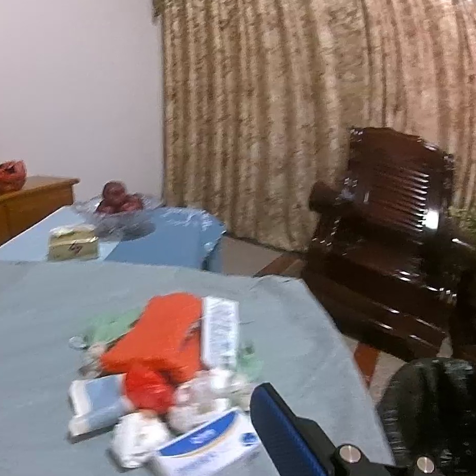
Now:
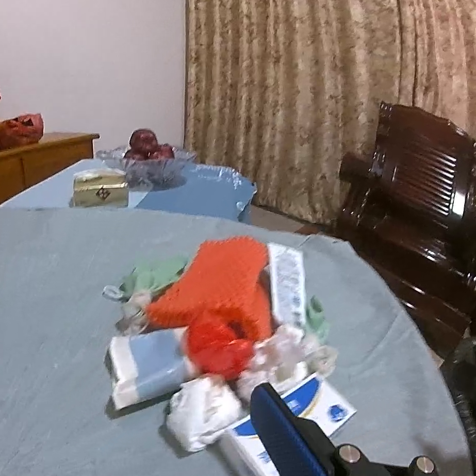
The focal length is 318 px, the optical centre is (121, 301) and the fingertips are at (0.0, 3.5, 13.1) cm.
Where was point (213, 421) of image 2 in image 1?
[144, 445]
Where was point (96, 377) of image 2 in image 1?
[60, 412]
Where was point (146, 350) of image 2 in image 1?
[98, 391]
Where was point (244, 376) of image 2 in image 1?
[172, 410]
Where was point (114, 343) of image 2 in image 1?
[74, 385]
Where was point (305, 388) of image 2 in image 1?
[222, 420]
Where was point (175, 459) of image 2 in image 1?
[117, 474]
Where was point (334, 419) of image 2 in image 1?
[245, 444]
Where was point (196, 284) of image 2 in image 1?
[138, 338]
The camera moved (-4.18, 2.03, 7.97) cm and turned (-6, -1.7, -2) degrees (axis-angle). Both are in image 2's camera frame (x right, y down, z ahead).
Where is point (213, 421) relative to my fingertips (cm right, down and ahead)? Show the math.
In image 1: (144, 445)
Lens distortion: too large to triangulate
Depth: about 21.2 cm
Right of the camera: about 6.7 cm
Down from the camera: about 8.7 cm
From the fingertips = (right, down, depth) - fingertips = (6.7, 8.7, 21.2) - (0.0, 3.5, 13.1) = (6.7, 5.2, 8.1) cm
If I closed now, would that point be between the fingertips? no
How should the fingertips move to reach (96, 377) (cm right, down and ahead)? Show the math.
In image 1: (60, 412)
Lens distortion: too large to triangulate
Depth: about 29.0 cm
Right of the camera: about -2.3 cm
Down from the camera: about 7.1 cm
From the fingertips = (right, down, depth) - fingertips = (-2.3, 7.1, 29.0) - (0.0, 3.5, 13.1) = (-2.3, 3.6, 15.9) cm
If I closed now, would that point be between the fingertips? no
